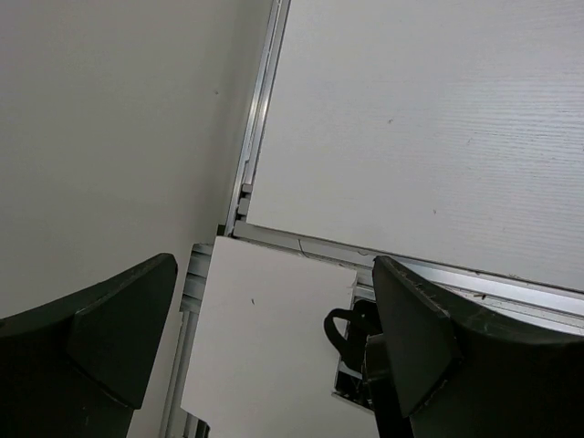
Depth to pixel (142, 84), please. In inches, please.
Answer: 14.6
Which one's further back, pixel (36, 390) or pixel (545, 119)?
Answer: pixel (545, 119)
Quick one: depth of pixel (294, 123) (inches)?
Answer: 16.5
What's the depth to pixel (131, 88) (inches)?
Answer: 14.1
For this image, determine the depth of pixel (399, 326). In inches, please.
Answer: 4.5
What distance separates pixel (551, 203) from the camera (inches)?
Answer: 11.6
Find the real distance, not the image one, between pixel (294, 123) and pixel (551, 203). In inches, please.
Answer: 10.4
